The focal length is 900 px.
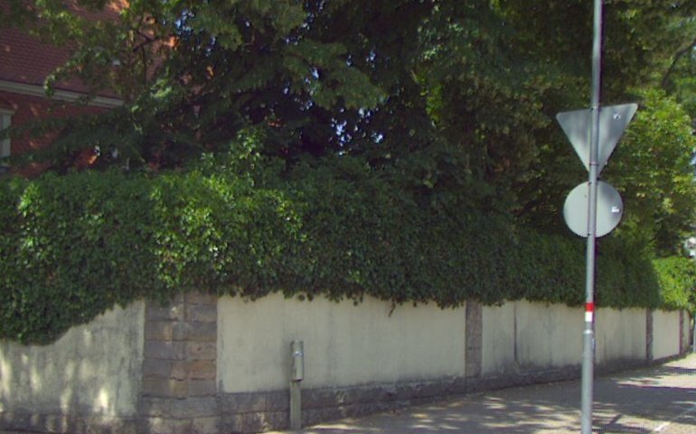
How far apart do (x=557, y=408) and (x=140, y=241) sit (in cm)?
657

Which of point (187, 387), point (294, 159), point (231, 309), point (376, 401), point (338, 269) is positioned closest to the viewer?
point (187, 387)

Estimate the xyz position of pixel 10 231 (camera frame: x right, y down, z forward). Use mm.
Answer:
(-4196, 138, 10777)

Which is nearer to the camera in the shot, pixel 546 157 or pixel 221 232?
pixel 221 232

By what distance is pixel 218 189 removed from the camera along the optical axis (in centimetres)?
1057

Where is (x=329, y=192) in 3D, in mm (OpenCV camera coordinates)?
(-257, -296, 11733)

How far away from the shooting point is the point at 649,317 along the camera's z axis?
24823 mm

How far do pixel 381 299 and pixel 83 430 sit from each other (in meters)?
4.73

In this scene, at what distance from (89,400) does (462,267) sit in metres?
6.29

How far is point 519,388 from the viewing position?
16018 mm

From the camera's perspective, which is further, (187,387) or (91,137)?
(91,137)

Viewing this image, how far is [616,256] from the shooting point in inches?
832

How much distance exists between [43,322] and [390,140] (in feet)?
20.8

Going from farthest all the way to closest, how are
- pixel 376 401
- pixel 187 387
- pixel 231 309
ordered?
pixel 376 401
pixel 231 309
pixel 187 387

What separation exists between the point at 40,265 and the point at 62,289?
40 centimetres

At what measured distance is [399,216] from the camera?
510 inches

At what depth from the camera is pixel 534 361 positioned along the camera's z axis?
17.3 metres

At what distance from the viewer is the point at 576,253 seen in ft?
61.3

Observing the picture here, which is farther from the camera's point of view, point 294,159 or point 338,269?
point 294,159

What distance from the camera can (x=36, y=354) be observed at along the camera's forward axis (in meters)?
10.7

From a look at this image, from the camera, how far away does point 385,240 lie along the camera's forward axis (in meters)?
12.6

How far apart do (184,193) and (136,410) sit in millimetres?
2500

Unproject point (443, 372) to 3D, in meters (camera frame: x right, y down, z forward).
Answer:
(1.48, 2.36, 14.33)
